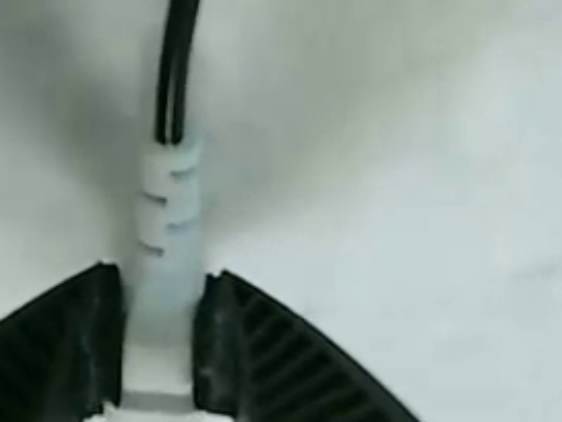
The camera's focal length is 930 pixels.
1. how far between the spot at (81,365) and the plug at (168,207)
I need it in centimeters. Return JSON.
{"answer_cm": 2.3}
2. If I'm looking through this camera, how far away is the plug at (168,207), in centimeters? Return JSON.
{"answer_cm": 11.7}
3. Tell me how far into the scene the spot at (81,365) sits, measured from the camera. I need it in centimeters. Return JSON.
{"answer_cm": 11.6}
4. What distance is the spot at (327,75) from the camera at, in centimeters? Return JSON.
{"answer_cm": 10.7}
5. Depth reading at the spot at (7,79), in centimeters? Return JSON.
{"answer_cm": 11.1}
